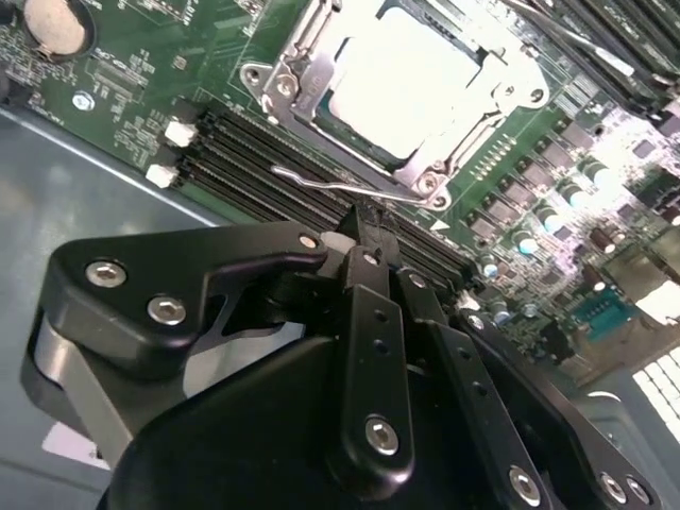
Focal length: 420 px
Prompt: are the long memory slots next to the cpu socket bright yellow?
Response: No, they're black.

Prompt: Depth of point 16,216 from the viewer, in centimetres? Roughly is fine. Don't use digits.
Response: nineteen centimetres

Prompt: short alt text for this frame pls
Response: Robotic hand reaching over a computer motherboard

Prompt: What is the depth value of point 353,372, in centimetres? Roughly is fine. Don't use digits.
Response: seven centimetres

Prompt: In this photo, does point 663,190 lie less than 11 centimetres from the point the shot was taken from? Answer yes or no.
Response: no

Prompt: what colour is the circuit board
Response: The circuit board is green.

